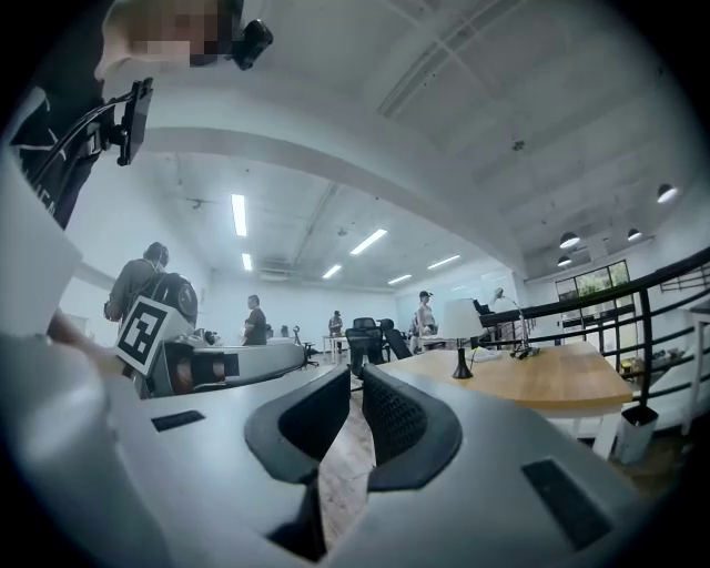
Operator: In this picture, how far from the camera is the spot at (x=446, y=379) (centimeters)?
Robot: 65.9 centimeters
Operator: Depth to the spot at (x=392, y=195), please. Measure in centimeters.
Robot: 142.9 centimeters
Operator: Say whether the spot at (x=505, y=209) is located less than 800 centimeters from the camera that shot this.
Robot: Yes
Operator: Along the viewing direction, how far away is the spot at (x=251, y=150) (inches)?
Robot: 34.0 inches
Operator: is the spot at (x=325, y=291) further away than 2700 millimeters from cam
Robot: Yes
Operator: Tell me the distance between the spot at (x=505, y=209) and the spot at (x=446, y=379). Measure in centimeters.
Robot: 511.0 centimeters
